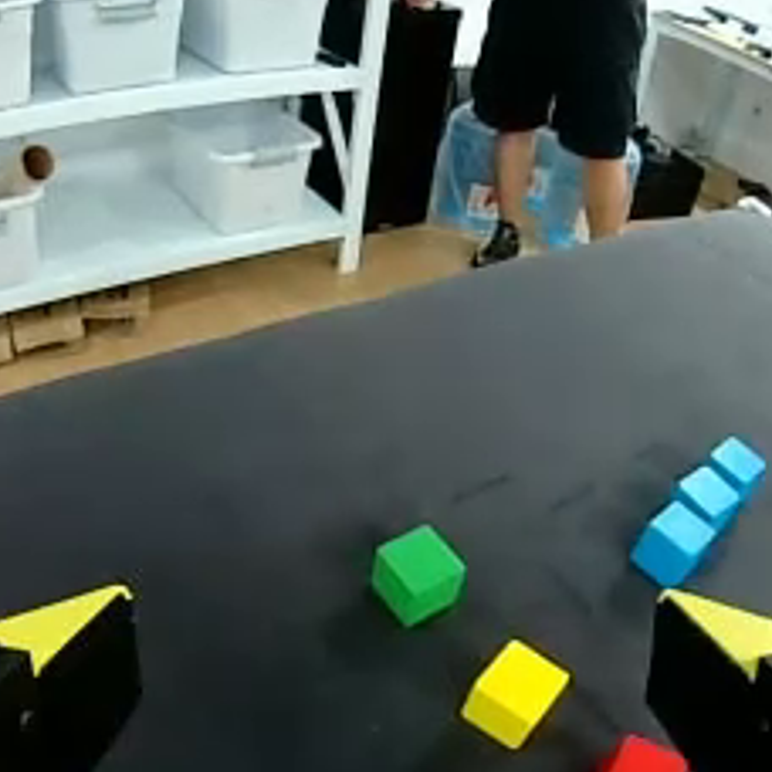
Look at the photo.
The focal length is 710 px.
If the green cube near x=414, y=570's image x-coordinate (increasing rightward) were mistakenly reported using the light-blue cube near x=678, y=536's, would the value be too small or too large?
too large

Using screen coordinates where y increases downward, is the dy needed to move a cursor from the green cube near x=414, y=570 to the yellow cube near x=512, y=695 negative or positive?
positive

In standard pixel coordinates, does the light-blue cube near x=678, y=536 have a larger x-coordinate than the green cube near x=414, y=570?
yes

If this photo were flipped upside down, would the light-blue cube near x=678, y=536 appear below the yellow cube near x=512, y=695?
yes

